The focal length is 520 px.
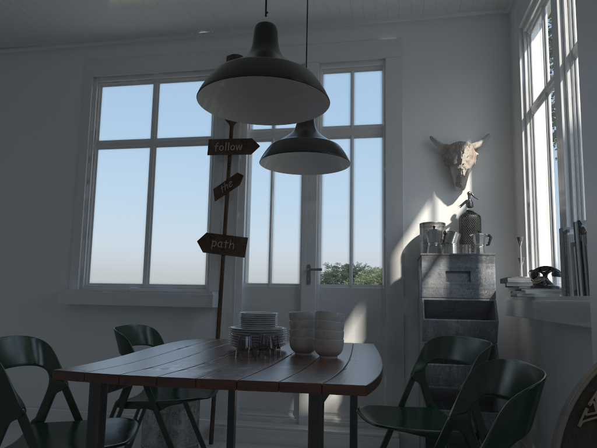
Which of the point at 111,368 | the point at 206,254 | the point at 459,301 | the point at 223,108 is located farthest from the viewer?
the point at 206,254

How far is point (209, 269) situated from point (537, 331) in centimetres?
272

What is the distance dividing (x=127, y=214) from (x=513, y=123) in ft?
11.6

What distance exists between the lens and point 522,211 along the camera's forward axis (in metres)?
3.99

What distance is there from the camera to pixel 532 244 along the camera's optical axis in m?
3.81

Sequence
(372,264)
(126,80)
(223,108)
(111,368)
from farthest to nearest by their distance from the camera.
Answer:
(126,80) → (372,264) → (223,108) → (111,368)

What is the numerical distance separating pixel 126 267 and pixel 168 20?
7.57ft

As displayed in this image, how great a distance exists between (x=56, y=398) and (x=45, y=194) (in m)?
1.94

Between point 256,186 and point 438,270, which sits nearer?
point 438,270

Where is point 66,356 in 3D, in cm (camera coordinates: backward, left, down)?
(-480, 215, 114)

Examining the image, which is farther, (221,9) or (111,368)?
(221,9)

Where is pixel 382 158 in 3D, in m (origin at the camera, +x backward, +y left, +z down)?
(-4.54, -0.74, -0.65)

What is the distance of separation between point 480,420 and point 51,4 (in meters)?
4.63

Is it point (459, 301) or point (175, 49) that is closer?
point (459, 301)

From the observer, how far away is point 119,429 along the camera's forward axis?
2.37 metres

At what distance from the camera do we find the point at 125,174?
4987 millimetres

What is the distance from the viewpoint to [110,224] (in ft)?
16.2

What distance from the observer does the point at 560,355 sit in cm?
309

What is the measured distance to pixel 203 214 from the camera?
4788mm

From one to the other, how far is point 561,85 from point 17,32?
15.8 ft

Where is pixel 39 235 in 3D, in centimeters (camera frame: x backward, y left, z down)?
(-501, 251, 2)

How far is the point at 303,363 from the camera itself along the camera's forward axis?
85.4 inches

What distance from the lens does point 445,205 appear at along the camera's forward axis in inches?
171
